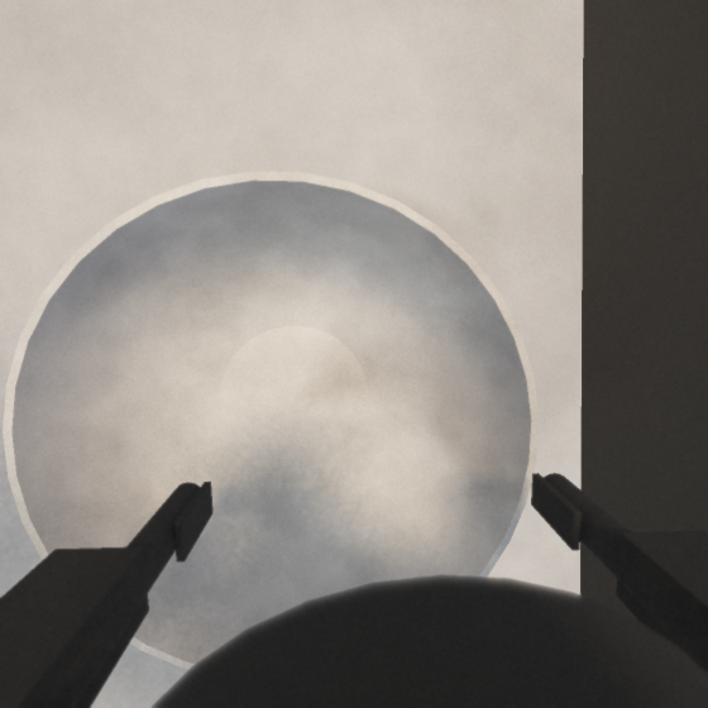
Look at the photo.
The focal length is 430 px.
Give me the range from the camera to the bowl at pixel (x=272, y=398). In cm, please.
23.3 centimeters
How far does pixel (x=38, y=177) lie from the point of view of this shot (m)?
0.213 meters
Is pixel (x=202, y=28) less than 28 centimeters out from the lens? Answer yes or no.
yes
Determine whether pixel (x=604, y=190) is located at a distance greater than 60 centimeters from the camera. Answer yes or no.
no
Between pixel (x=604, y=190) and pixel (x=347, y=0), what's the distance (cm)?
16.5 centimeters
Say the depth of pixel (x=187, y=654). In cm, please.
17.1 centimeters
